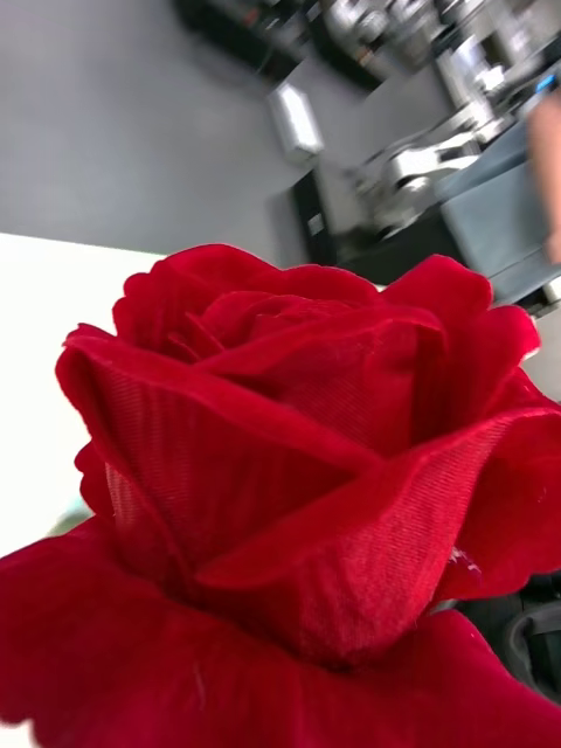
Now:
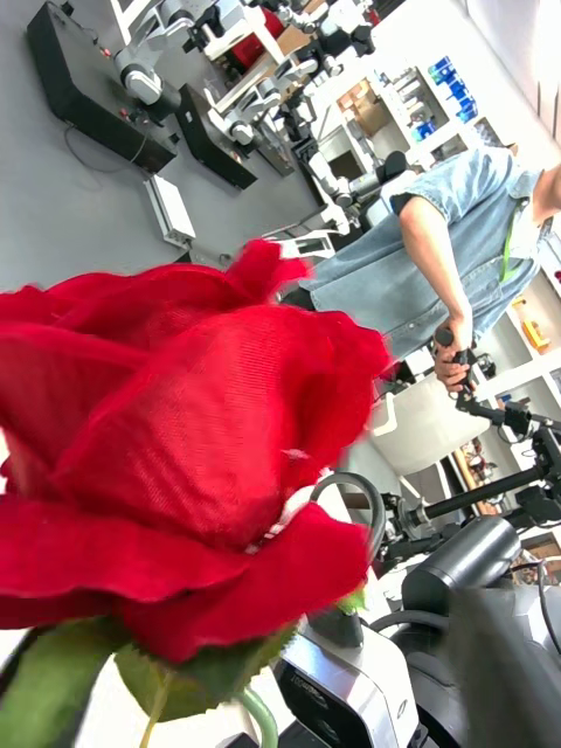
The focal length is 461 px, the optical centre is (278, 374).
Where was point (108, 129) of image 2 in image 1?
[234, 36]
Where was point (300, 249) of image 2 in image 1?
[440, 158]
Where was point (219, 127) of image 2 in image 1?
[343, 24]
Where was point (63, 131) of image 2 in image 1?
[192, 43]
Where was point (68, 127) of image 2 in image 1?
[198, 39]
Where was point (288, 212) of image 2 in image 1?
[416, 117]
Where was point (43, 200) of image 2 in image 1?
[178, 120]
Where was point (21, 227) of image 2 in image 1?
[160, 149]
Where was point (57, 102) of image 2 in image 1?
[186, 12]
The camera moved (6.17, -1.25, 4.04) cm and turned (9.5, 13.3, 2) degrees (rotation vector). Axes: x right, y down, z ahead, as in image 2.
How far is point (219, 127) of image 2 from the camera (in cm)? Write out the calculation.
Match in image 1: (343, 24)
Lens distortion: too large to triangulate
Estimated depth ≈ 358.8 cm
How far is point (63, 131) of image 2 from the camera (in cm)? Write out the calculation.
Match in image 1: (192, 43)
Lens distortion: too large to triangulate
Estimated depth ≈ 216.4 cm
